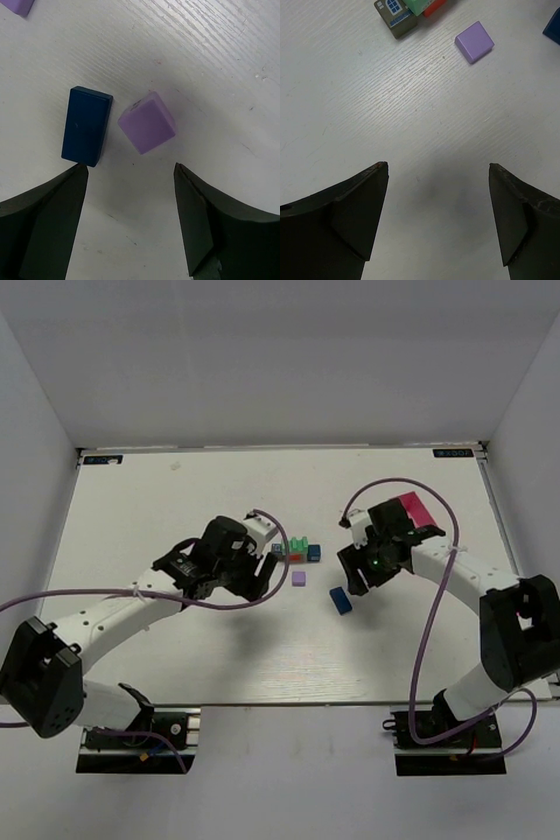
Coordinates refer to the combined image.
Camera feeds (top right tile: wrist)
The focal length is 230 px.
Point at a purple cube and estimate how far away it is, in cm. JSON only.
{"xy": [474, 41], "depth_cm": 23.5}
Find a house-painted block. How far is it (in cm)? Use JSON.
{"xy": [396, 14], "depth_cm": 21.4}
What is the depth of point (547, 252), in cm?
6.4
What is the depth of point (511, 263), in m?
0.098
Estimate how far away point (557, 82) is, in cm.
25.7
